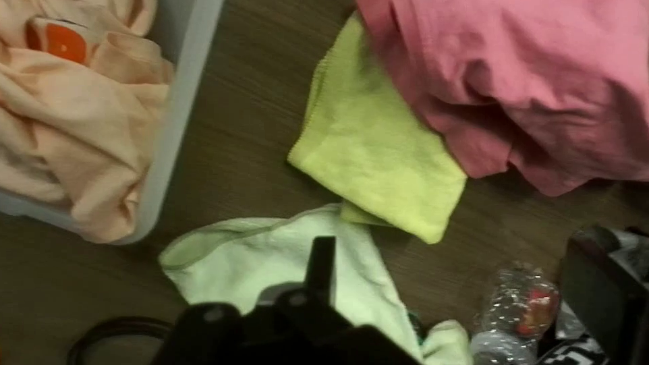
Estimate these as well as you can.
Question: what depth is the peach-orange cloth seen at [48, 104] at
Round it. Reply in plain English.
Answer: Somewhere near 0.35m.

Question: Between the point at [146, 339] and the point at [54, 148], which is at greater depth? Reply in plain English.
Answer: The point at [146, 339].

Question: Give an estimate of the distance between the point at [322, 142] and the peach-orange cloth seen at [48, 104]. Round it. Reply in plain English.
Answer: My estimate is 0.20m.

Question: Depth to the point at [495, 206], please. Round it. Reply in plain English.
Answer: Depth: 0.45m.

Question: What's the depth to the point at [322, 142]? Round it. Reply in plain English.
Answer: Depth: 0.43m.

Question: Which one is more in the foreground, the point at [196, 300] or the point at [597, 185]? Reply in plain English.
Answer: That's the point at [597, 185].

